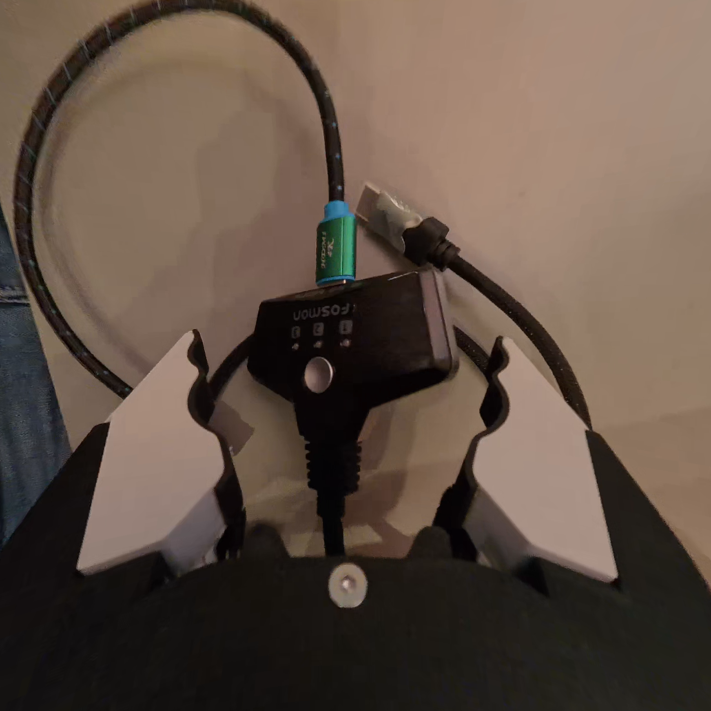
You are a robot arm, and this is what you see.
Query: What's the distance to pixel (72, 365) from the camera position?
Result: That's 18.3 centimetres.
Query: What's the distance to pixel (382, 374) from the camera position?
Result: That's 11.2 centimetres.
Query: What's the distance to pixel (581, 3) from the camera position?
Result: That's 17.1 centimetres.
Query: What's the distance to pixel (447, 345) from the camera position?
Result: That's 10.6 centimetres.
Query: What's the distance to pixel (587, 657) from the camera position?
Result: That's 4.3 centimetres.
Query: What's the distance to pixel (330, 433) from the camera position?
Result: That's 12.3 centimetres.
